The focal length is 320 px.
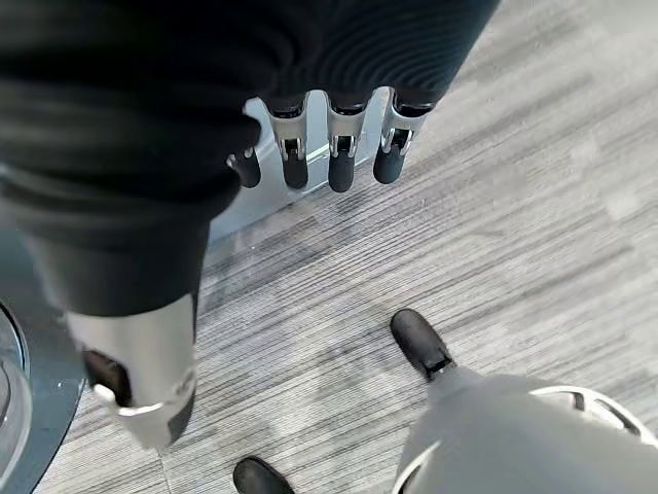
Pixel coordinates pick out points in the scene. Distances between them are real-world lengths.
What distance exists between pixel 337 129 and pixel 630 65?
2.517ft

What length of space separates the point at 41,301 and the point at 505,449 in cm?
39.9

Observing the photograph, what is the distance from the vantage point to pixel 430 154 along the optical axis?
1.996ft

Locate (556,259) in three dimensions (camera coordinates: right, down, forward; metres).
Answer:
(0.416, -0.004, 0.558)

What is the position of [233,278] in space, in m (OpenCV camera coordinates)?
(-0.157, 0.032, 0.645)

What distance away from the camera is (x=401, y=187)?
0.610 meters

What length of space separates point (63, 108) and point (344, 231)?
23.07 inches

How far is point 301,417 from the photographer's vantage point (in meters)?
0.600

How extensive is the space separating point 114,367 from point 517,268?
2.089ft

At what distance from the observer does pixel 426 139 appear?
0.612 metres

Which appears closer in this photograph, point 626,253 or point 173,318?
point 173,318

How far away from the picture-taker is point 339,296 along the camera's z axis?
1.998 ft

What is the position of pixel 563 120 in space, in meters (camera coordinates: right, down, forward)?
(0.447, -0.252, 0.580)

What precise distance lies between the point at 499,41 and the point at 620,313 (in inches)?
20.81

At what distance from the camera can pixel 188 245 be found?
6.1 centimetres

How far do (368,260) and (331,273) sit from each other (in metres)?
0.073

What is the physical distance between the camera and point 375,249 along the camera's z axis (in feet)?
1.989

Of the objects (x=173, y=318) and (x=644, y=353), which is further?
(x=644, y=353)

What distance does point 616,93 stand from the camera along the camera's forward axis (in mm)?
572

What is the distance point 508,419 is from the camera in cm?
20.2

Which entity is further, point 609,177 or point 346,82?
point 609,177
